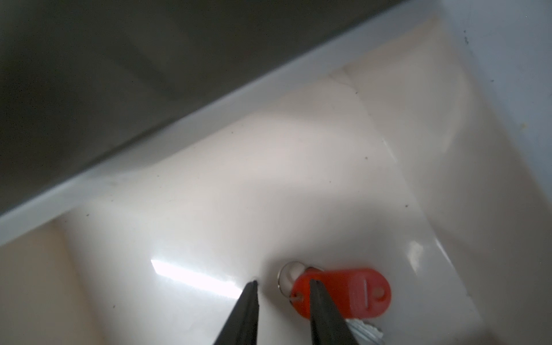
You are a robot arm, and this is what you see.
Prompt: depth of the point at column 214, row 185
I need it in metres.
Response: 0.107 metres

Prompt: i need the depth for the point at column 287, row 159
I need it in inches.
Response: 4.2 inches

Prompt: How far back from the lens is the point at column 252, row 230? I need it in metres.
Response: 0.104 metres

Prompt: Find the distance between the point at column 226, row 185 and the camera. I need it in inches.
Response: 4.2 inches

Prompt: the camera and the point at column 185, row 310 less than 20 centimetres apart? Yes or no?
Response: yes

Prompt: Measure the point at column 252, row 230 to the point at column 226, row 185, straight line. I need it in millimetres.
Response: 27 millimetres

